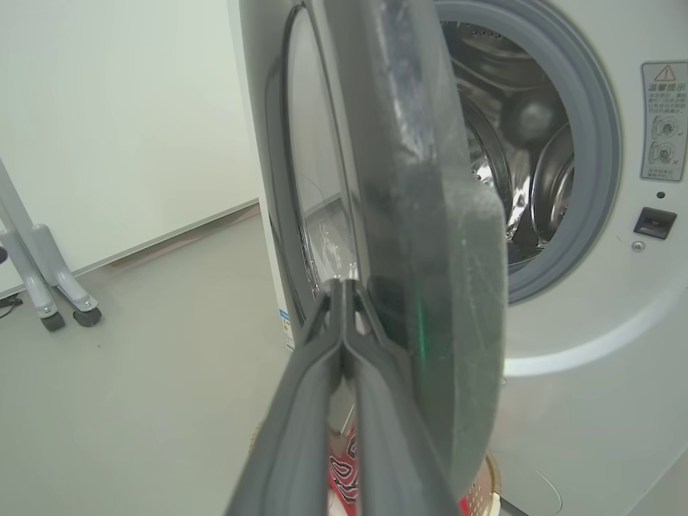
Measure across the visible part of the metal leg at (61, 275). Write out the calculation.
Real size: about 29.8 cm
Edges: (31, 229), (94, 324)
Size in the image = sqrt((94 - 31)^2 + (324 - 229)^2) = 114 px
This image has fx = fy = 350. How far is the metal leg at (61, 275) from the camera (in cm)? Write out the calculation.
Depth = focal length * real size / size in the image = 350 * 29.8 / 114 = 91.5 cm
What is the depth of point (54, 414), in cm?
66.7
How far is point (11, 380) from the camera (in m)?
0.75
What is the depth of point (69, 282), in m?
0.93
